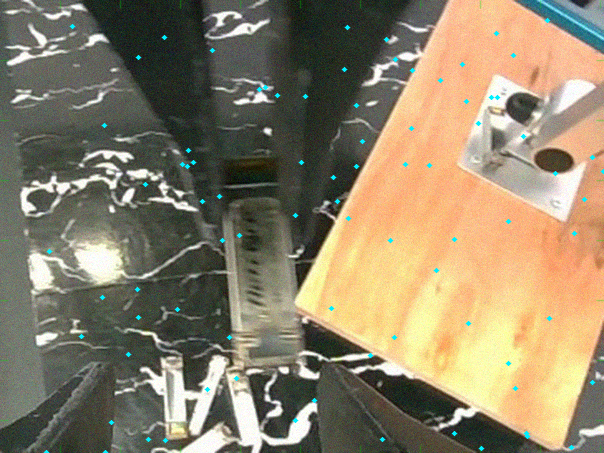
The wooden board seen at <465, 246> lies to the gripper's right.
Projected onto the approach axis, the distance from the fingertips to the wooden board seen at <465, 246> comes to 27.3cm.
